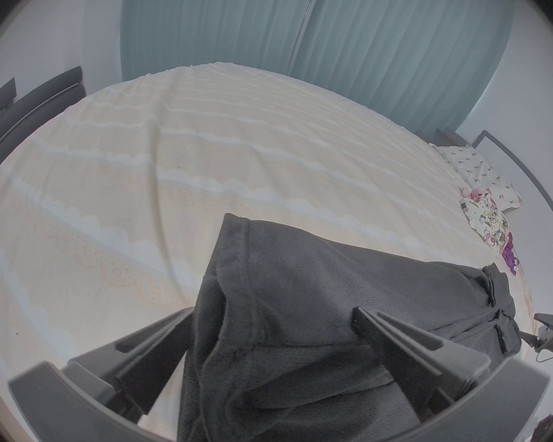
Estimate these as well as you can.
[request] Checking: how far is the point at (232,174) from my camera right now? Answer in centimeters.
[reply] Around 14.6 centimeters
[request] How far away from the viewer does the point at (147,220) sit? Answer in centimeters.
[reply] Around 9.8 centimeters
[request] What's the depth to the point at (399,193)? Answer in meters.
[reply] Around 0.223 meters
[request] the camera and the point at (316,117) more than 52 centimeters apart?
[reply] No
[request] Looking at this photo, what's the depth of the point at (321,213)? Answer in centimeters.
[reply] Around 14.6 centimeters
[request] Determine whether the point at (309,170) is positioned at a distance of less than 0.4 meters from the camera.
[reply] Yes
